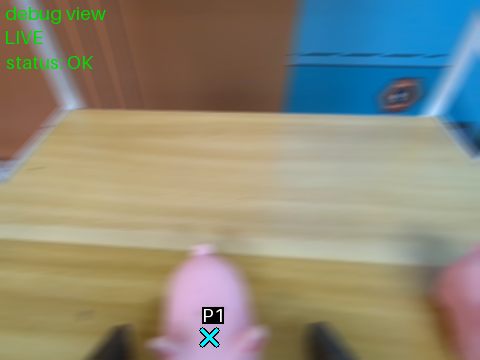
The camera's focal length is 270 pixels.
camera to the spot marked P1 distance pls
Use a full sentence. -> In camera coordinates, the spot marked P1 has a depth of 8 cm.
